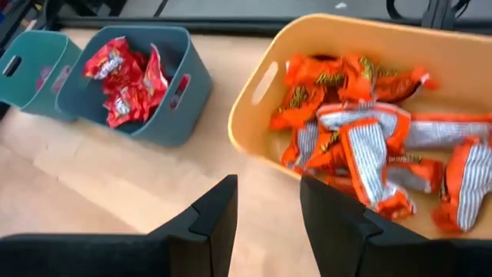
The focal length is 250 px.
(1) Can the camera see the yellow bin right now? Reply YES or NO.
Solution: YES.
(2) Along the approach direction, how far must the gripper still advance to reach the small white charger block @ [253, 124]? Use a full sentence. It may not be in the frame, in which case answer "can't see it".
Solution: can't see it
